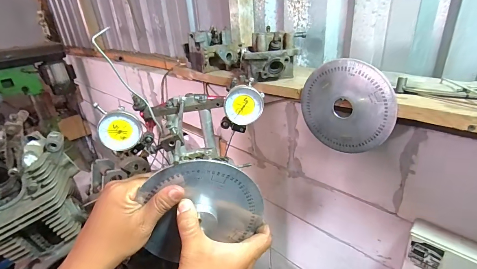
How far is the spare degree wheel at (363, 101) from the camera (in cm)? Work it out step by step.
Edge pixels: (301, 105), (397, 105)
Physical size: about 16.6 cm
Apparent size = 397 - 301 = 96 px
Focal length: about 270 px
Depth = focal length * physical size / apparent size = 270 * 16.6 / 96 = 46.7 cm
